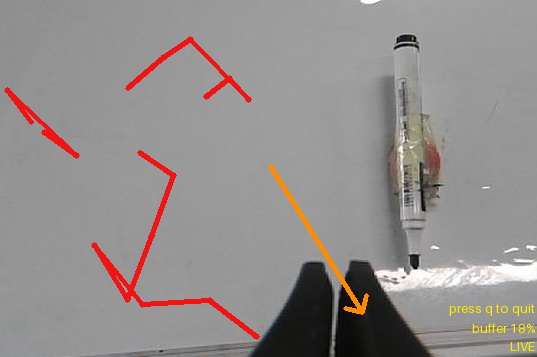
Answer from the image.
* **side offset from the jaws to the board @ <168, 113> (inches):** 3.9 to the left
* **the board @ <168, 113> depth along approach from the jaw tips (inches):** 9.9
